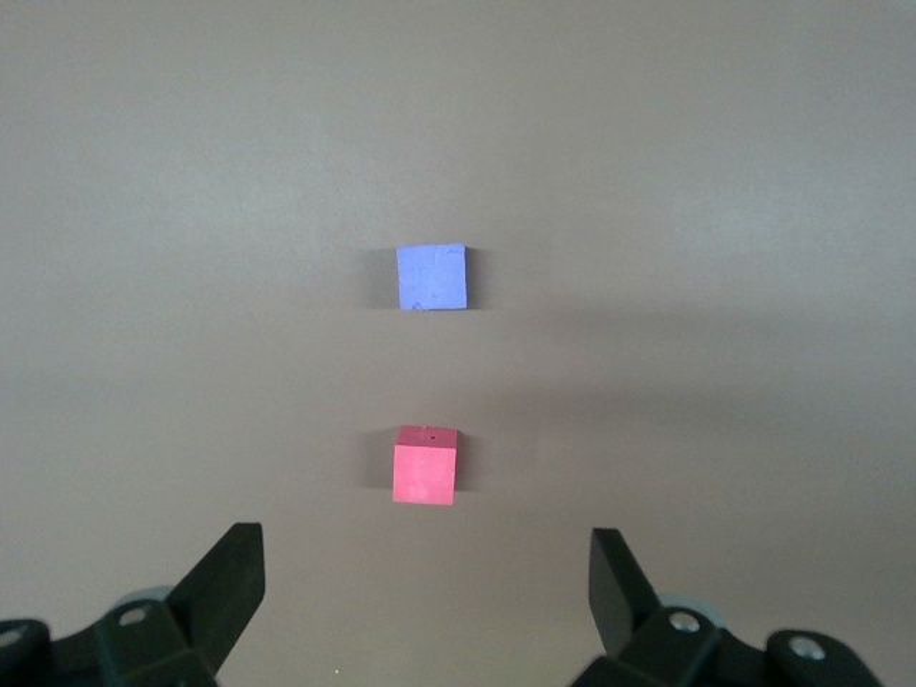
Horizontal side of the fingertips where the pinkish-red cube at pixel (x=424, y=450) appears: left
The way the blue-purple cube at pixel (x=431, y=271) must go, vertically in the frame, to land at the pinkish-red cube at pixel (x=424, y=450) is down.
